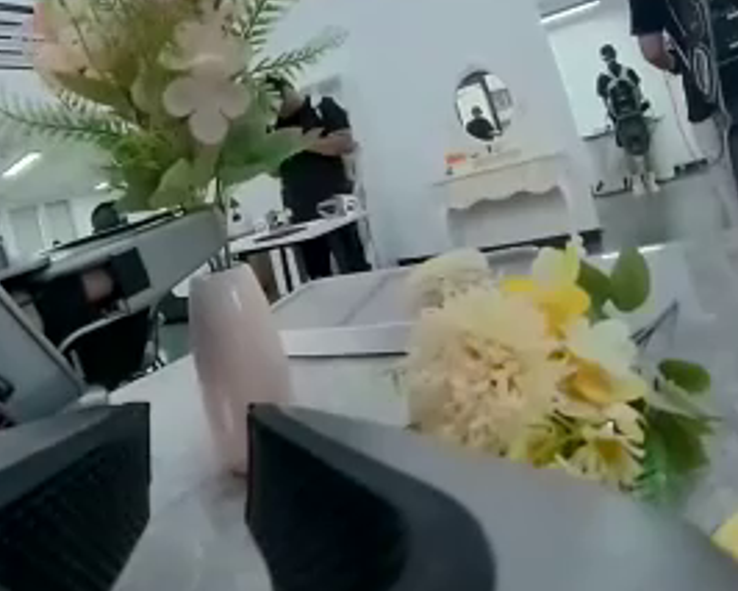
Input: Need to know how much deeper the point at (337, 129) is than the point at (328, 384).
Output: About 1.75 meters.
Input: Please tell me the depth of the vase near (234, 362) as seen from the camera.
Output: About 0.23 meters.
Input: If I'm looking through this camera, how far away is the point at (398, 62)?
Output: About 3.26 meters.
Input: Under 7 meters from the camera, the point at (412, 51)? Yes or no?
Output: Yes.
